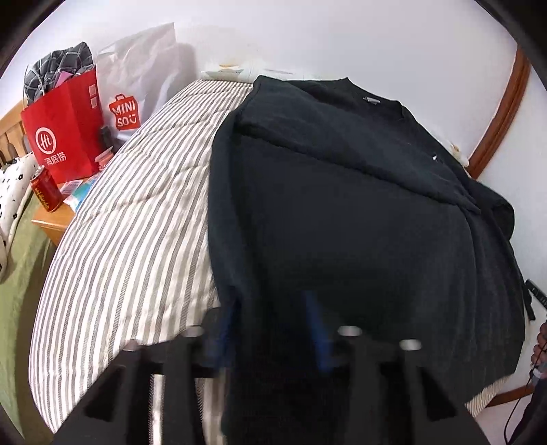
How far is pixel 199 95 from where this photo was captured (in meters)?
0.312

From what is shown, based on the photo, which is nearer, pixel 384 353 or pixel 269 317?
pixel 384 353

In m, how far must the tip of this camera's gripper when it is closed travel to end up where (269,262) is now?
0.021

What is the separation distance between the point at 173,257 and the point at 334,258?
11.6cm

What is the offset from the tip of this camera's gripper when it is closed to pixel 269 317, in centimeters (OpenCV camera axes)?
(0.0, 1.3, -1.1)

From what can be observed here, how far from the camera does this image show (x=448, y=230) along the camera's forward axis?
19.4 centimetres

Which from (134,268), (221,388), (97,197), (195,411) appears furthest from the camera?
(97,197)

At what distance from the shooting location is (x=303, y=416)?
0.279 ft

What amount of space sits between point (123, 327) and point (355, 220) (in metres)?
0.197

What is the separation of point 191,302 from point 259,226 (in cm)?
7.3

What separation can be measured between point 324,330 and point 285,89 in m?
0.371

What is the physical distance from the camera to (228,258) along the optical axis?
4.92 inches

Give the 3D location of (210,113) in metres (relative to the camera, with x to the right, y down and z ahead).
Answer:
(-0.089, -0.187, 0.271)

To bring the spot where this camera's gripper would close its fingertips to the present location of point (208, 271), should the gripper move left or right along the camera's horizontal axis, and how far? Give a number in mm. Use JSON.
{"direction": "left", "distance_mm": 40}

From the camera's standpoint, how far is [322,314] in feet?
0.303

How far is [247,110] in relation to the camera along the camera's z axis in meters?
0.240

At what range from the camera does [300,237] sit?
0.156 metres

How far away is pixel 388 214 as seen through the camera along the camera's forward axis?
7.40 inches

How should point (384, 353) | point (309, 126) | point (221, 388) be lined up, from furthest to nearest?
1. point (309, 126)
2. point (221, 388)
3. point (384, 353)

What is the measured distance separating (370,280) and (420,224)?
11.1 centimetres

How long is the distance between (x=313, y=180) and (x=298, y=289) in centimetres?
11.0

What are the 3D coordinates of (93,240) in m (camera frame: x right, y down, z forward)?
(-0.144, 0.003, 0.129)

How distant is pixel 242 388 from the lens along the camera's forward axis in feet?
0.291

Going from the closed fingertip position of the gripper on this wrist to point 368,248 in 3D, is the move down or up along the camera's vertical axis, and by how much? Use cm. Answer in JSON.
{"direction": "up", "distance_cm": 2.5}

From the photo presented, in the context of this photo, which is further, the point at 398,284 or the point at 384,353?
the point at 398,284

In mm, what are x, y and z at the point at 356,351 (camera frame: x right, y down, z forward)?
(31, 41, 63)

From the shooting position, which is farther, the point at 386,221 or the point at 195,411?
the point at 386,221
